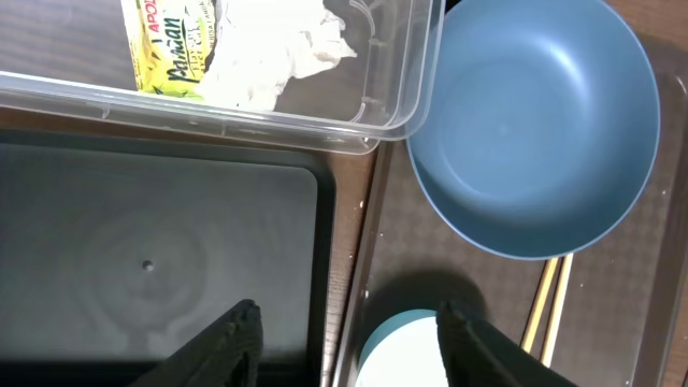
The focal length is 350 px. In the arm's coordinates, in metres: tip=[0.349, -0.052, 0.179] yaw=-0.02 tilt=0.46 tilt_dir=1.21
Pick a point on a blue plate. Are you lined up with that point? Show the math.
Blue plate: pixel (533, 143)
Where the gripper would land: (307, 231)
Gap right in the picture ≈ 0.195 m
Gap up in the picture ≈ 0.074 m
Picture right, in the arm's axes = (cos(yaw), sin(yaw)) = (cos(-0.02), sin(-0.02)) = (1.000, -0.020)
Picture up, in the arm's axes = (-sin(yaw), cos(yaw)) = (0.020, 1.000)
Move = gap right × picture right + gap up × picture up = 0.195 × (1.000, -0.020) + 0.074 × (0.020, 1.000) = (0.196, 0.070) m
Target = tip + move = (0.349, -0.052) + (0.196, 0.070) = (0.545, 0.018) m
Distance to move = √(0.196² + 0.070²) = 0.208 m
Lined up (within 0.02 m)? 0.208 ≥ 0.02, so no
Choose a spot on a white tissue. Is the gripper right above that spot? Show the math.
White tissue: pixel (281, 42)
Where the gripper would land: (307, 231)
Gap right in the picture ≈ -0.021 m
Gap up in the picture ≈ 0.138 m
Picture right, in the arm's axes = (cos(yaw), sin(yaw)) = (cos(-0.02), sin(-0.02)) = (1.000, -0.020)
Picture up, in the arm's axes = (-sin(yaw), cos(yaw)) = (0.020, 1.000)
Move = gap right × picture right + gap up × picture up = -0.021 × (1.000, -0.020) + 0.138 × (0.020, 1.000) = (-0.018, 0.138) m
Target = tip + move = (0.349, -0.052) + (-0.018, 0.138) = (0.331, 0.086) m
Distance to move = √((-0.018)² + 0.138²) = 0.139 m
Lined up (within 0.02 m)? 0.139 ≥ 0.02, so no
